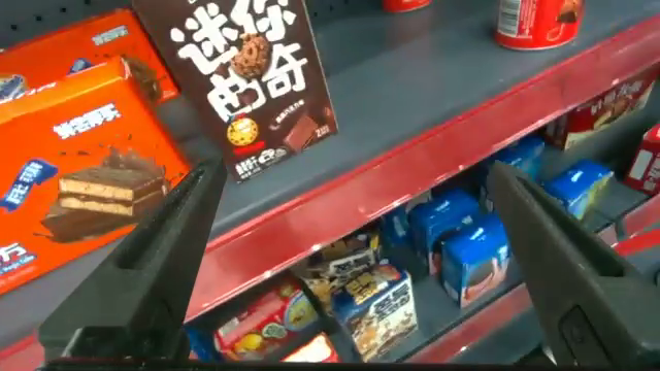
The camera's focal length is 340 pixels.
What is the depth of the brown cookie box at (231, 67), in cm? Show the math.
Real size ≈ 9.1 cm
Edge pixels: (185, 94), (309, 23)
Size in the image = √((309 − 185)² + (94 − 23)²) = 143 px
Depth = focal length × real size / size in the image = 340 × 9.1 / 143 = 21.6 cm
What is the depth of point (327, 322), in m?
0.58
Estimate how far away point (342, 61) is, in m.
0.38
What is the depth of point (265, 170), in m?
0.26
